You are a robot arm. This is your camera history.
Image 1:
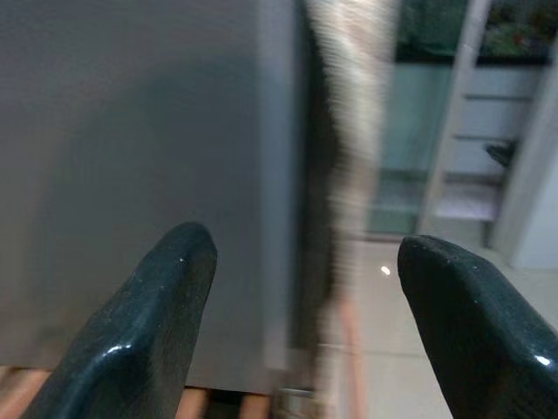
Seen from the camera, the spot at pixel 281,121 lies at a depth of 176mm.
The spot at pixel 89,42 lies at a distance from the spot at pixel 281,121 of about 102mm.
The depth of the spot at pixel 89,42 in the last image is 173mm.
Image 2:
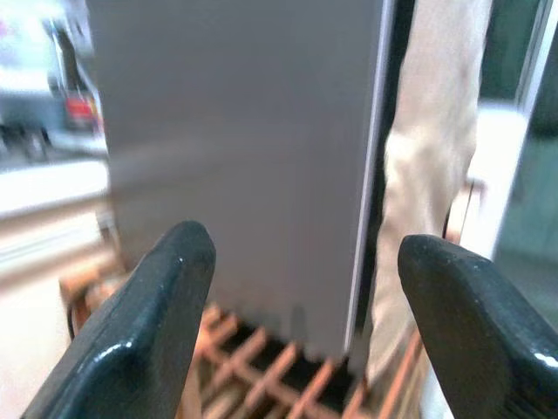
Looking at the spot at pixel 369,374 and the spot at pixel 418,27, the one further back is the spot at pixel 369,374.
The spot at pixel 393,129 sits 304mm from the camera.
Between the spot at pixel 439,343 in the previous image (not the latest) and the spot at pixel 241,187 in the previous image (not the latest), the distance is 140mm.
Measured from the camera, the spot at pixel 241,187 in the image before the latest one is 198mm away.
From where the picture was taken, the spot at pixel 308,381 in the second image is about 414mm away.
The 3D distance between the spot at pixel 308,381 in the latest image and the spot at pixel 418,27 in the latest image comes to 374mm.
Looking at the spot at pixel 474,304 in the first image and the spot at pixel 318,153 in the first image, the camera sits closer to the spot at pixel 474,304 in the first image.
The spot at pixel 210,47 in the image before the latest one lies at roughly 165mm from the camera.
